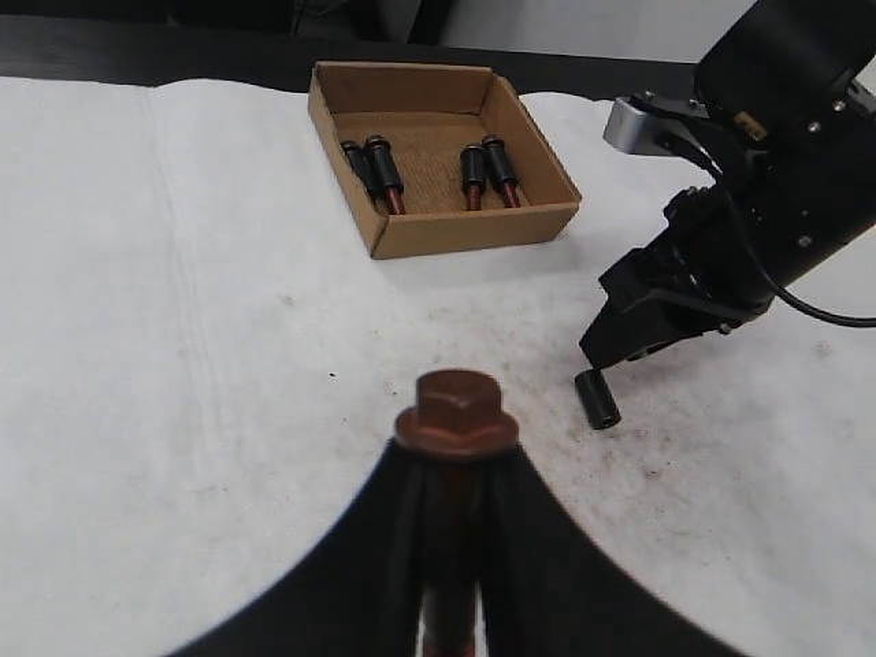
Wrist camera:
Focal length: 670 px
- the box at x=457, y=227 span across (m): 0.17
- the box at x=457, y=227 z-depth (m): 0.44
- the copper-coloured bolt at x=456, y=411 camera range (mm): 103
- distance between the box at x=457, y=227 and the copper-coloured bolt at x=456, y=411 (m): 0.35
